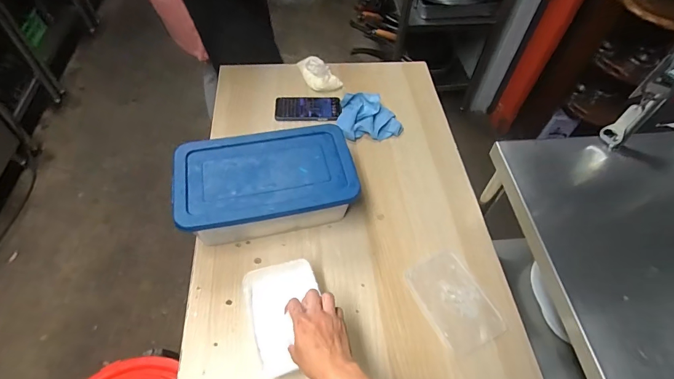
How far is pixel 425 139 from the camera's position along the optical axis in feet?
2.997

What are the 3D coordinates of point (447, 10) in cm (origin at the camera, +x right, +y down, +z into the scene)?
(47.5, -77.2, 157.9)

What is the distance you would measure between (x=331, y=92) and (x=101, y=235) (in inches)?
47.08

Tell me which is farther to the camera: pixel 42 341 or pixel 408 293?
pixel 42 341

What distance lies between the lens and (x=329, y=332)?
49.5cm

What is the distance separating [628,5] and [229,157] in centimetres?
149.6

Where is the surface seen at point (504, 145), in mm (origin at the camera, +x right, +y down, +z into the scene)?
(315, -83, 689)

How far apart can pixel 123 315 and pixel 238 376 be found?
3.308ft

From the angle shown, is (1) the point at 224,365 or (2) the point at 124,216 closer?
(1) the point at 224,365

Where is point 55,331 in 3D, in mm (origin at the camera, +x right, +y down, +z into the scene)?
(-995, 503, 1296)

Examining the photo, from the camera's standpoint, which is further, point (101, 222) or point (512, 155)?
point (101, 222)

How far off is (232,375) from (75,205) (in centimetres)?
141.9

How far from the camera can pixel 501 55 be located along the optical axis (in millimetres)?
1770

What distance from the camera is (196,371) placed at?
1.942 ft

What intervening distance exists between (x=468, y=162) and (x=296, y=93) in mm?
1206

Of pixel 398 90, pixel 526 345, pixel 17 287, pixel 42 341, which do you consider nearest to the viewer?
pixel 526 345

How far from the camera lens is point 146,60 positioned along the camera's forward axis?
2179mm

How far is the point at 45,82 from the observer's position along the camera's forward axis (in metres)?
1.910

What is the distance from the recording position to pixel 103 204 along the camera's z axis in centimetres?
156.1

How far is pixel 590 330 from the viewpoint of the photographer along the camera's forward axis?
0.503 metres

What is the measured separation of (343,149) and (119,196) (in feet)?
4.615

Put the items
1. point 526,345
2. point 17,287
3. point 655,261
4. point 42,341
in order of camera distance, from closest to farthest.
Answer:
point 655,261, point 526,345, point 42,341, point 17,287

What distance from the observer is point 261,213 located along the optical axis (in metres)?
0.644
